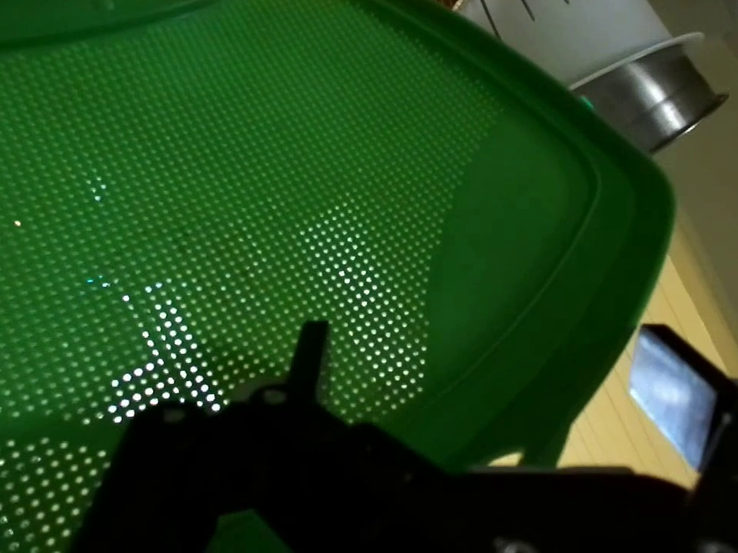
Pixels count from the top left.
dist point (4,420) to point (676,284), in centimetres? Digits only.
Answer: 66.7
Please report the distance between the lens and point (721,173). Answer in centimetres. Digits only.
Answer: 67.3
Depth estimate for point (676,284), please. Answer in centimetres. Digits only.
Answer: 64.3
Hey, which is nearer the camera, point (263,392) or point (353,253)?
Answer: point (263,392)
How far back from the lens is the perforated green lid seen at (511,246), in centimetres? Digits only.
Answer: 21.2
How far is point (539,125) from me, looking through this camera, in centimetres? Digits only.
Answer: 23.6
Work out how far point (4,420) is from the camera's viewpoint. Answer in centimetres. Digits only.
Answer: 15.2
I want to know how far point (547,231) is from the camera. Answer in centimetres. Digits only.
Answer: 21.7
